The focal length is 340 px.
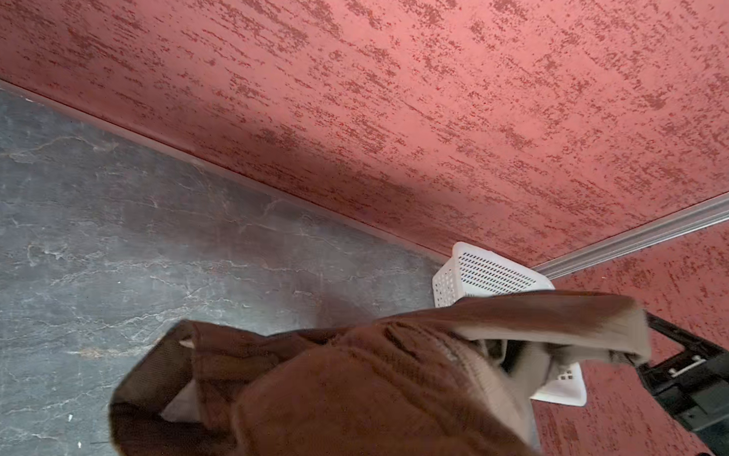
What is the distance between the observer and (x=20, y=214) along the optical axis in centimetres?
37.5

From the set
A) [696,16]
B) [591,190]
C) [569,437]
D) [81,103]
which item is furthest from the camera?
[569,437]

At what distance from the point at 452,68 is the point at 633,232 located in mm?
615

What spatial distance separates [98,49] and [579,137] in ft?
2.336

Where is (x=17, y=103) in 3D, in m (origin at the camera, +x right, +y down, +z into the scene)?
(-0.498, -0.166, 0.416)

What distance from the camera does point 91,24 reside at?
380 mm

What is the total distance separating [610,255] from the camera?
0.856 meters

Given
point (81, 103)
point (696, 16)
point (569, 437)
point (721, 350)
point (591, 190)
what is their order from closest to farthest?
point (721, 350) < point (696, 16) < point (81, 103) < point (591, 190) < point (569, 437)

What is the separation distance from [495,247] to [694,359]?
51.5 centimetres

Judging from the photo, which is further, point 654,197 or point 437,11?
point 654,197

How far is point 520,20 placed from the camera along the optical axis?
16.06 inches

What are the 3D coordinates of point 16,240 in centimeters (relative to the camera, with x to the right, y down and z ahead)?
(-43.1, 1.5, 36.3)

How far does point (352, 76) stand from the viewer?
1.503 feet

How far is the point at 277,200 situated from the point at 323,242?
0.385 feet

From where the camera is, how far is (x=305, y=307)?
57.5 cm

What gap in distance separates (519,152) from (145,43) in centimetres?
58.0

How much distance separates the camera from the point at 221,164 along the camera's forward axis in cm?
58.2

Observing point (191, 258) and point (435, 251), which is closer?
point (191, 258)

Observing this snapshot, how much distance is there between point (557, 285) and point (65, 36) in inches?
43.39

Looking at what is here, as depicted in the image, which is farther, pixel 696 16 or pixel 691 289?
pixel 691 289

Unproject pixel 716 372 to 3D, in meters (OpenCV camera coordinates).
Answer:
(0.306, 0.119, 0.345)

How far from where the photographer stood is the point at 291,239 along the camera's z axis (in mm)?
614

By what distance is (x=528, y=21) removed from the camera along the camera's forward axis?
0.409 meters
